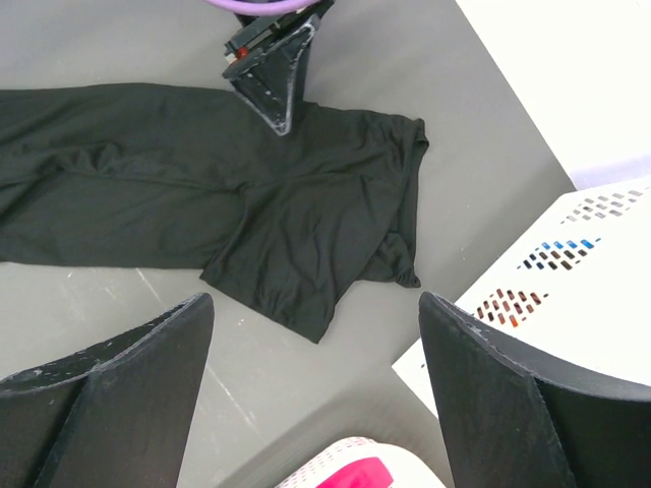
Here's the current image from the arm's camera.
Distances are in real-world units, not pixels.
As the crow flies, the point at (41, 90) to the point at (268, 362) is 15.3 inches.
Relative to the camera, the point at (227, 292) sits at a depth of 17.8 inches.
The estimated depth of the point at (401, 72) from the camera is 19.8 inches.
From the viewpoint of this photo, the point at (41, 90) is 16.7 inches away.
